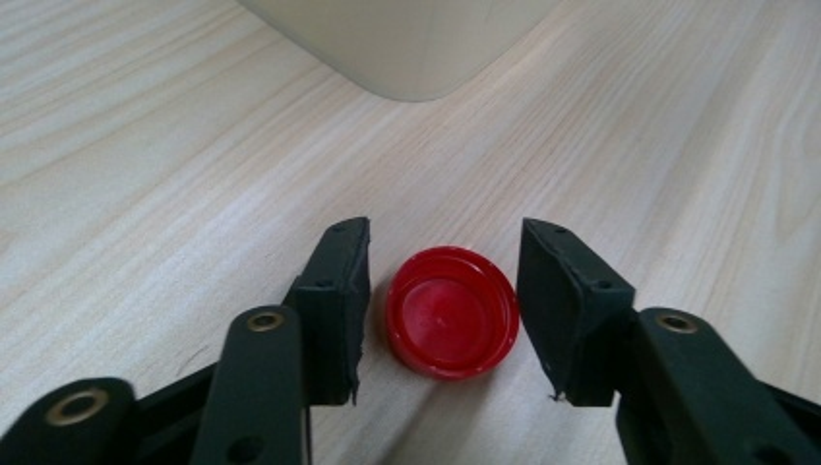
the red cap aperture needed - 0.03 m
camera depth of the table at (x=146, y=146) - 0.13 m
